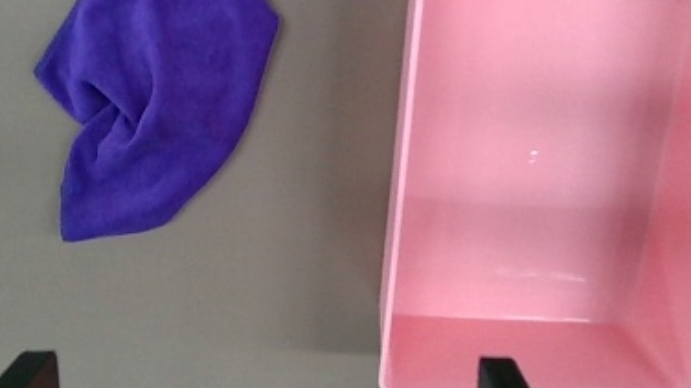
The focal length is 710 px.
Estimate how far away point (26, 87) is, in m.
0.554
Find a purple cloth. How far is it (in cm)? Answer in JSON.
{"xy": [157, 57], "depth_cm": 52.7}
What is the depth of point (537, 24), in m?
0.544
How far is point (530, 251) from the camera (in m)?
0.595
